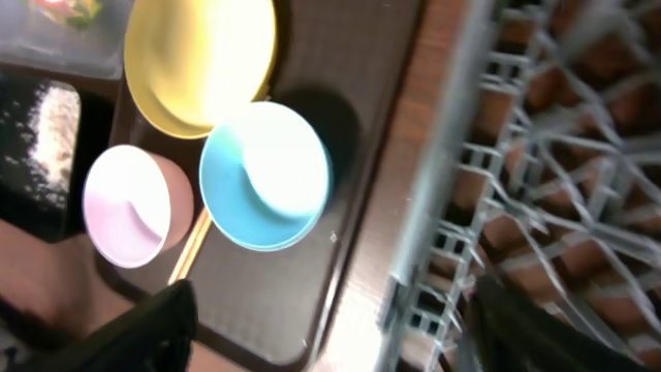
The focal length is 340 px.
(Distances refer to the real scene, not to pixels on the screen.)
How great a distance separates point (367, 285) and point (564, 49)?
0.229 meters

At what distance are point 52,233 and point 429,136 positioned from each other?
0.448m

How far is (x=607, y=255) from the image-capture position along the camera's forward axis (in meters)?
0.218

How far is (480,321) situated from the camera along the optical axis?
0.288 ft

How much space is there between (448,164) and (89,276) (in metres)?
0.457

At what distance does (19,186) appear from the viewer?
46.3cm

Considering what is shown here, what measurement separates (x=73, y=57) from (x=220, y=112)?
0.228 metres

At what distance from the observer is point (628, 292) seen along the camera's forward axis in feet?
0.712

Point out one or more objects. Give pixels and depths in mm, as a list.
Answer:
- rack (546,155): 224 mm

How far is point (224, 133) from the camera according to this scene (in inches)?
11.42

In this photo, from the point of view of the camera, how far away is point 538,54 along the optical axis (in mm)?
231

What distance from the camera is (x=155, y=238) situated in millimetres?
371

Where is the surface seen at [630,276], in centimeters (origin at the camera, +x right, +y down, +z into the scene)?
(19.5, 5.9, 21.4)

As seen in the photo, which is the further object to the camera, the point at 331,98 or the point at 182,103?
the point at 182,103

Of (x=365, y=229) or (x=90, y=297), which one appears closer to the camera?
(x=365, y=229)

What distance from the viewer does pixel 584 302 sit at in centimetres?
22.8

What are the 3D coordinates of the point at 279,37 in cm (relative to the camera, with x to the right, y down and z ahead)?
(-4.5, -13.7, 31.1)

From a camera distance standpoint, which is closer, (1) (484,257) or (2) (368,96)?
(1) (484,257)
